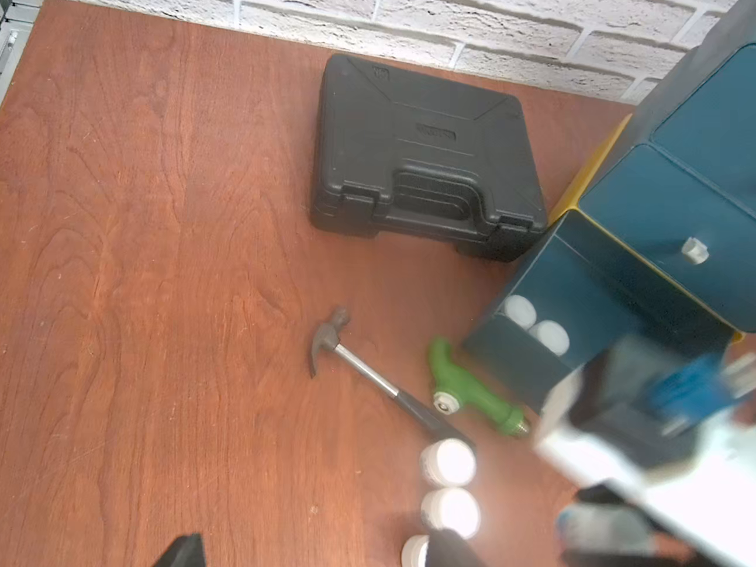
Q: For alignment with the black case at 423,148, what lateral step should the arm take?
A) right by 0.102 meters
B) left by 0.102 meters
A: A
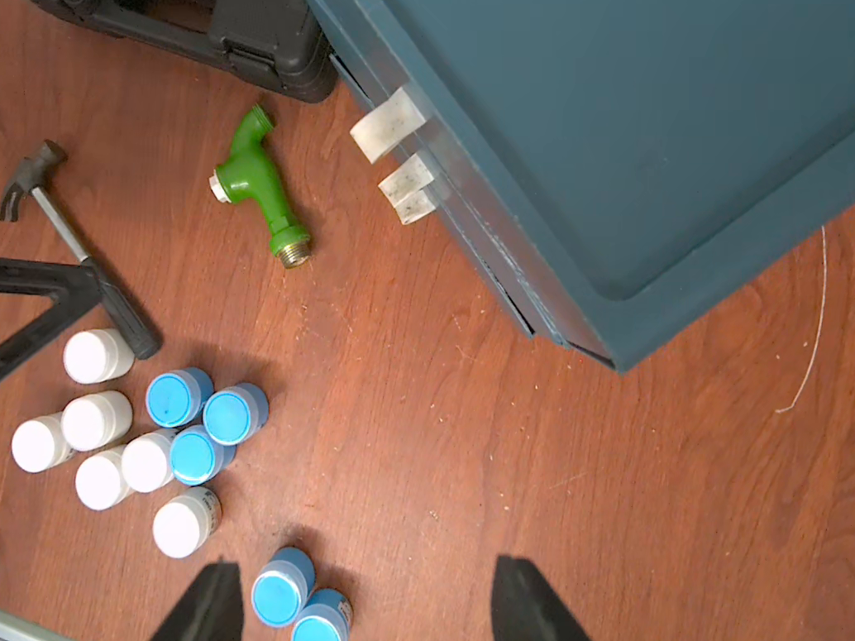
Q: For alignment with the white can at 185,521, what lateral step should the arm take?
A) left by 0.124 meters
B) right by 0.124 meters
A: A
